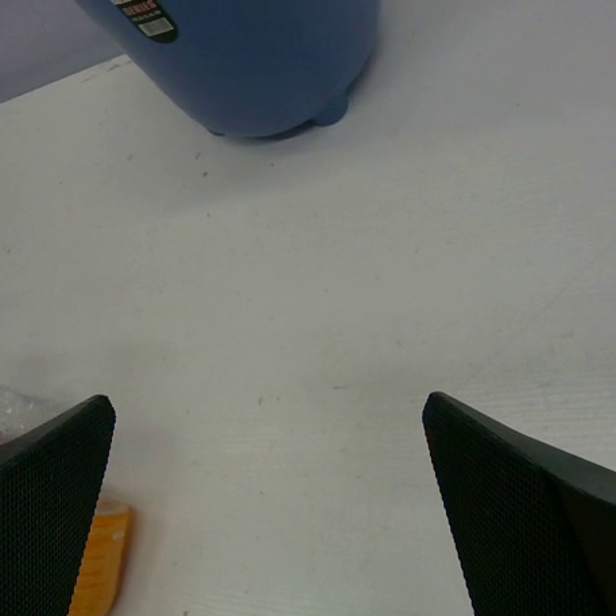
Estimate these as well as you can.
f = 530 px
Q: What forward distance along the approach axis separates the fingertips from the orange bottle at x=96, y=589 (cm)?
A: Roughly 1.5 centimeters
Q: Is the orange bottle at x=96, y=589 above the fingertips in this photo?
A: No
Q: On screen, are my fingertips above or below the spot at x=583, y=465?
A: Above
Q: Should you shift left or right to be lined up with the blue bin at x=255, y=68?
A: Left
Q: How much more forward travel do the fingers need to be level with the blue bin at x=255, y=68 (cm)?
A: Roughly 30.1 centimeters
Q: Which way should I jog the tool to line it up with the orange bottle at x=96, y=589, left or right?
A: Left
